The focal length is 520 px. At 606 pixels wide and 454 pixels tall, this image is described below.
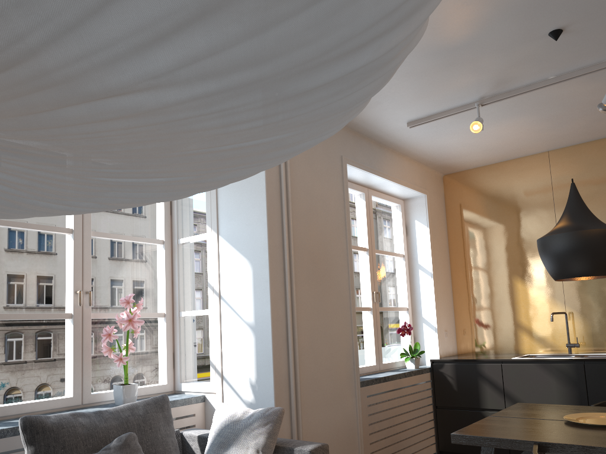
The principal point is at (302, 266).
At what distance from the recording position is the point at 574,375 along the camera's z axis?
13.4 feet

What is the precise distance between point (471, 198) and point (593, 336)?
5.73ft

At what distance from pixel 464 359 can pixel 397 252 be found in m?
21.8

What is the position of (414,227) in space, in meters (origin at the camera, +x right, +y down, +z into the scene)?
(1.12, -0.39, 5.26)

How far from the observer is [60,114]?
542 mm

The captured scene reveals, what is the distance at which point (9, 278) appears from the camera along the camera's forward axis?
46.9 meters

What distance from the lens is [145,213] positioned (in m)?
52.1

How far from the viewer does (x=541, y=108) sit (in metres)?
3.95

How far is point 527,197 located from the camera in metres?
5.06

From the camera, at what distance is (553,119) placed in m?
4.17

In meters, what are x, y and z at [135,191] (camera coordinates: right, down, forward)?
(-0.27, -0.12, 0.85)

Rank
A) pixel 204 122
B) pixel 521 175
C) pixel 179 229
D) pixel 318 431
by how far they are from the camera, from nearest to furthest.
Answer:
pixel 204 122, pixel 318 431, pixel 521 175, pixel 179 229

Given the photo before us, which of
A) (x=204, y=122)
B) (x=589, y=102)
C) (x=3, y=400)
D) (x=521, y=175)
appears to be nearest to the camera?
(x=204, y=122)

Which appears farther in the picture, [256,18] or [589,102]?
[589,102]

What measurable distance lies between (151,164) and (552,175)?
4.98 m

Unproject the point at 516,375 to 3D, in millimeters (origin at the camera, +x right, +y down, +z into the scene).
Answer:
(1772, 909, 4346)

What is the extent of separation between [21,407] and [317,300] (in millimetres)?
1893

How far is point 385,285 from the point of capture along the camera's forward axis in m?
53.0

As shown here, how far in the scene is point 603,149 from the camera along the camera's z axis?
184 inches

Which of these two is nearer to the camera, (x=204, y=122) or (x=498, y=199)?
(x=204, y=122)

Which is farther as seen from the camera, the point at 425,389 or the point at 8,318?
the point at 425,389

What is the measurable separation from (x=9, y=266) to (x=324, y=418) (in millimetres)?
50949

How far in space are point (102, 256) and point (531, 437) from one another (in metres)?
51.9
